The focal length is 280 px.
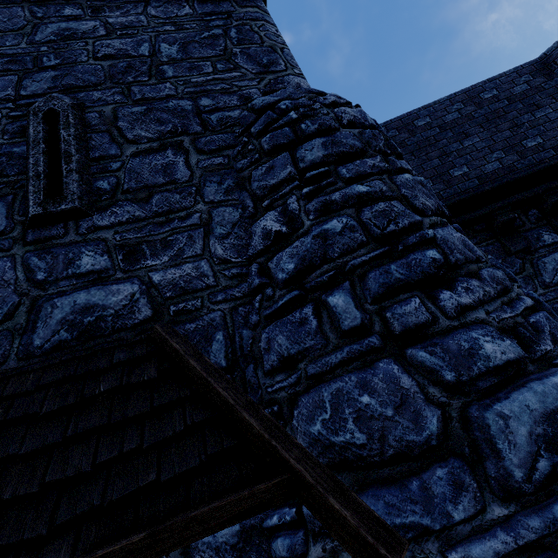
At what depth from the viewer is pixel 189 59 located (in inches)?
174

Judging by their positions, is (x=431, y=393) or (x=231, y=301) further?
(x=231, y=301)

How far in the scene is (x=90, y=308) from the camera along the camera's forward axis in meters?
2.76

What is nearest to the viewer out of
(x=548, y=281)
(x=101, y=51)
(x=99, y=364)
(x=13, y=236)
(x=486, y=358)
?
(x=486, y=358)

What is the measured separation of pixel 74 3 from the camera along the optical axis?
15.8 feet

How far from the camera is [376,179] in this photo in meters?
3.12

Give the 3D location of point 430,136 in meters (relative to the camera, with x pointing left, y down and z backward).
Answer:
(-3.31, -3.12, -6.11)

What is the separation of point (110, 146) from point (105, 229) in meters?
1.28

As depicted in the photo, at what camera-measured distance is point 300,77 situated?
4547 millimetres

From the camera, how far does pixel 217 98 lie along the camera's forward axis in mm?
4102

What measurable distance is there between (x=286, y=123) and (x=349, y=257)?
84.0 inches

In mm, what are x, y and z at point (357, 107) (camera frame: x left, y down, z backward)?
(-1118, -2454, -3996)

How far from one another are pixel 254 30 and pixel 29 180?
4.37 m

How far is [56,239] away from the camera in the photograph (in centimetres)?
303

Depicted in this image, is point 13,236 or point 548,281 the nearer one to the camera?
point 13,236

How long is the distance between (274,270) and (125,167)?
2387mm

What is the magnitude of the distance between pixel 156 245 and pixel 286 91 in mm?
2962

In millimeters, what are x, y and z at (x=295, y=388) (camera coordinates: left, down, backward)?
(-131, 888, -2264)

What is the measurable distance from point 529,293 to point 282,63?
186 inches

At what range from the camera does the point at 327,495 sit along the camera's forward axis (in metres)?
1.31

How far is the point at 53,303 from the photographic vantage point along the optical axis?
2752mm

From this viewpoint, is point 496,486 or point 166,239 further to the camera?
point 166,239

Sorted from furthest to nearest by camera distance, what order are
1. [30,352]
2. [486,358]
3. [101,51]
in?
1. [101,51]
2. [30,352]
3. [486,358]
